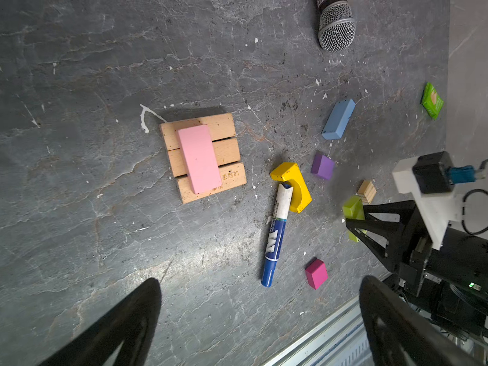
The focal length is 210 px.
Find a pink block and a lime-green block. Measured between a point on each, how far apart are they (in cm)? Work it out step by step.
Pink block: at (195, 140), depth ≈ 19.7 cm
Lime-green block: at (353, 212), depth ≈ 30.4 cm
Difference in the image plane ≈ 21.8 cm
Depth difference = 30.4 - 19.7 = 10.7 cm
Distance = √(difference in the image plane² + depth difference²) = √(21.8² + 10.7²) = 24.3 cm
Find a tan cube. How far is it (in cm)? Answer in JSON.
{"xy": [366, 189], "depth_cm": 37.5}
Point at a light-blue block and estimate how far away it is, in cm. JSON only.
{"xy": [335, 126], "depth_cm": 30.7}
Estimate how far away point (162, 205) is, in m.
0.212
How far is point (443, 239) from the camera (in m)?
0.230
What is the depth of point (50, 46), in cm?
16.2
